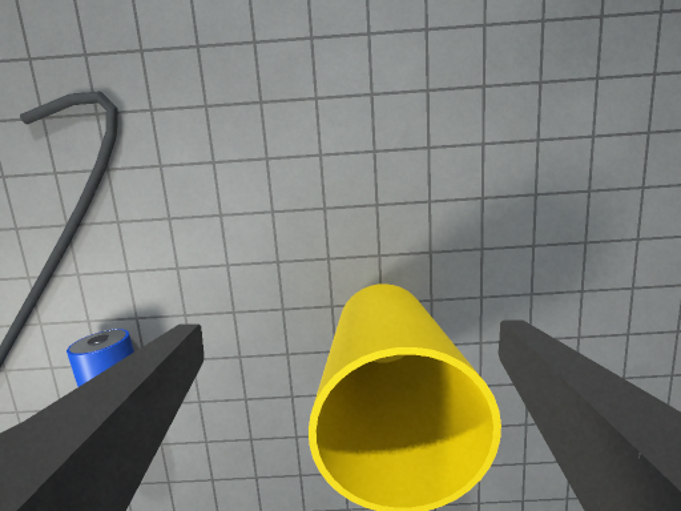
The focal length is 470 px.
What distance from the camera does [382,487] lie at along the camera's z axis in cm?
19.8

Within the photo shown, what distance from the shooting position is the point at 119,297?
27.9 centimetres

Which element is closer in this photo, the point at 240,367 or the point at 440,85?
the point at 440,85

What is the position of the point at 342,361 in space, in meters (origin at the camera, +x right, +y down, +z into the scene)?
(0.001, 0.041, 0.182)

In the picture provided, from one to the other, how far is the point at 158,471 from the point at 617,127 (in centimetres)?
35.0

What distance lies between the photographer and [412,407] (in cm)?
24.2

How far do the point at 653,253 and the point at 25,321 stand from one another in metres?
0.37

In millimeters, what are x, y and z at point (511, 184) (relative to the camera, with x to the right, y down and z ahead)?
(95, -40, 260)

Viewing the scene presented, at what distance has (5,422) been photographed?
303 millimetres

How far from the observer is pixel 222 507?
31.9 centimetres

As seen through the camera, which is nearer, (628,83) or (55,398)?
(628,83)

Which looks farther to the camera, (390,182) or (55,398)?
(55,398)

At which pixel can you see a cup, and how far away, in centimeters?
(401, 409), 24.4 centimeters

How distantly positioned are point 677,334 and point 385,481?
20.8 centimetres

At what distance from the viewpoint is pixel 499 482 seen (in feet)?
1.02

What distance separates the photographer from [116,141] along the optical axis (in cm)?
25.6

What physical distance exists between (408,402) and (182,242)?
0.15 metres

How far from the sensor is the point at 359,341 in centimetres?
19.0
